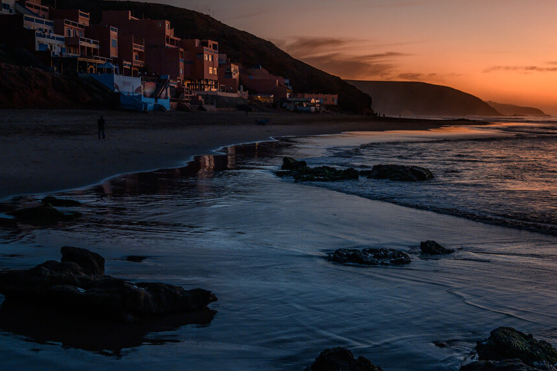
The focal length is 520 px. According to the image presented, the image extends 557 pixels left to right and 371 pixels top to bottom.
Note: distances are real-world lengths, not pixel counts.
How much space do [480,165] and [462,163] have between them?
1.10 metres

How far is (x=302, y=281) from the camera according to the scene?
6.22 metres

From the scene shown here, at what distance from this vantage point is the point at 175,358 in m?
4.00

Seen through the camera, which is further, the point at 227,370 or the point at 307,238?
the point at 307,238

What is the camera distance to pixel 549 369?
3449 mm

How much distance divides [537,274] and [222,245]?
175 inches

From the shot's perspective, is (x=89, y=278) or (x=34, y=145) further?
(x=34, y=145)

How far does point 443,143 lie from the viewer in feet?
132

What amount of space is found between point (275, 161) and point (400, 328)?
60.5ft

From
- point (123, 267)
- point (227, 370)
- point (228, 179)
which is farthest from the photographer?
point (228, 179)

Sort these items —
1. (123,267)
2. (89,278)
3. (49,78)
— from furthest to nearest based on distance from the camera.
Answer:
(49,78) > (123,267) > (89,278)

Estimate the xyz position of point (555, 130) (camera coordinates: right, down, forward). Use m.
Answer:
(39.91, -7.90, 72.42)

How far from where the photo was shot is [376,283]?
6.24 meters

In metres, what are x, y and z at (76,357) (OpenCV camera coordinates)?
(-1.46, 1.25, 3.94)

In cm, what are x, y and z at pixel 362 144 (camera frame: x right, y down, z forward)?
(602, -296, 3711)

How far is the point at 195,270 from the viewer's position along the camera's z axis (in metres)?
6.58

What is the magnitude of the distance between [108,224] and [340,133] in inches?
1737

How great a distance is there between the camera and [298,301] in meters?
5.49

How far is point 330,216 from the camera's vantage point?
10.8 meters

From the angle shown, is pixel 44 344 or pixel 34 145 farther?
pixel 34 145

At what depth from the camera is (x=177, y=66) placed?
76715 millimetres

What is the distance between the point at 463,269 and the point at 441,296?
135 centimetres

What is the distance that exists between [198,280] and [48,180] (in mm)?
9544
